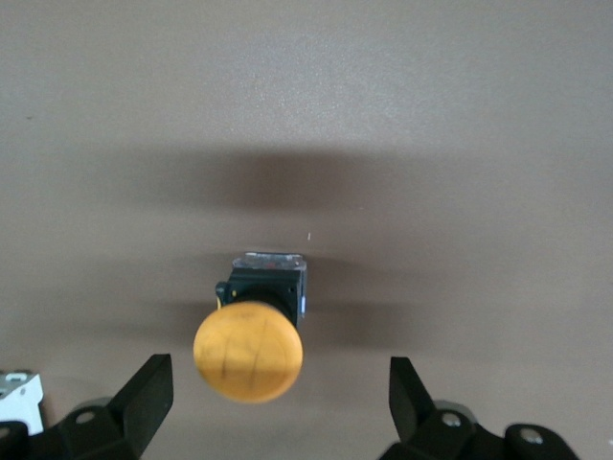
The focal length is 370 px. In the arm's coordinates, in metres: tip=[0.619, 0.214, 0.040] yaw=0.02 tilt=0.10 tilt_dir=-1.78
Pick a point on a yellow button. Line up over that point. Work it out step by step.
Yellow button: pixel (249, 353)
Where the gripper would land: (290, 323)
Error right in the picture ≈ -0.007 m
Error up in the picture ≈ 0.027 m (as if seen from straight overhead; perspective puts the point's pixel below the landing spot)
Picture right, in the arm's axes = (cos(yaw), sin(yaw)) = (cos(0.02), sin(0.02)) = (1.000, 0.020)
Picture up, in the arm's axes = (-sin(yaw), cos(yaw)) = (-0.020, 1.000)
Move = error right × picture right + error up × picture up = -0.007 × (1.000, 0.020) + 0.027 × (-0.020, 1.000) = (-0.008, 0.027) m
Target = tip + move = (0.619, 0.214) + (-0.008, 0.027) = (0.611, 0.241) m
Distance to move = √((-0.008)² + 0.027²) = 0.028 m
Lined up already (within 0.02 m)? 0.028 ≥ 0.02, so no
